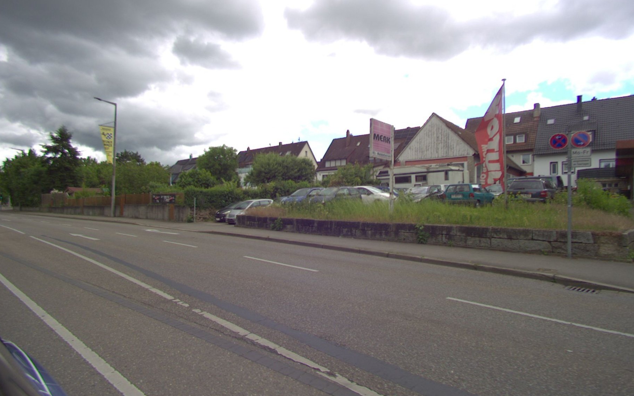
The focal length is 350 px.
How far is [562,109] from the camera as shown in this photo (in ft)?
139

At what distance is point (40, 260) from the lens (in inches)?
361

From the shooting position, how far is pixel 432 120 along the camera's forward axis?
99.0 feet

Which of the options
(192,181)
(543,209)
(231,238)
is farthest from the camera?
(192,181)

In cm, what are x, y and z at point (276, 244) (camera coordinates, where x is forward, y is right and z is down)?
(1312, -152, 168)

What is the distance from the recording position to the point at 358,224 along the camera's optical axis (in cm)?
1379

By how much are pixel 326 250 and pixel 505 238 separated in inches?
211

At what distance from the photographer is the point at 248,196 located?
97.7 feet

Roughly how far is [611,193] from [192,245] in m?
16.4

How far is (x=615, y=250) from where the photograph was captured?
8.88 metres

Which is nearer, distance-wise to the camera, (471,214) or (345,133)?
(471,214)

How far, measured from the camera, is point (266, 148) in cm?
7491

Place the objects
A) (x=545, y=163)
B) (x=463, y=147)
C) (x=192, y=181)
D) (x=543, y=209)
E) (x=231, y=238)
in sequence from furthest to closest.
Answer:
(x=545, y=163) > (x=192, y=181) > (x=463, y=147) > (x=231, y=238) > (x=543, y=209)

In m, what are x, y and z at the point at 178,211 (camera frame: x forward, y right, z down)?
(26.19, -10.44, 0.96)

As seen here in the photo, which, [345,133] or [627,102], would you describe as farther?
[345,133]

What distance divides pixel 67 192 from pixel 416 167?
4916 cm

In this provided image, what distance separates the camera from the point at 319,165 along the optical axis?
59.8 metres

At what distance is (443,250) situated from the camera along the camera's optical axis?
34.1ft

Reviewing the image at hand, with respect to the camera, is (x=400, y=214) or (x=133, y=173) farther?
(x=133, y=173)

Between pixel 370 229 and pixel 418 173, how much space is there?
15546mm

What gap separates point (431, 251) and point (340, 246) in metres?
2.80

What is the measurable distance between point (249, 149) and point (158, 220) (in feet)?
169

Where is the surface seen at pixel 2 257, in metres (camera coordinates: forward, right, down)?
(9.85, -9.00, 1.65)
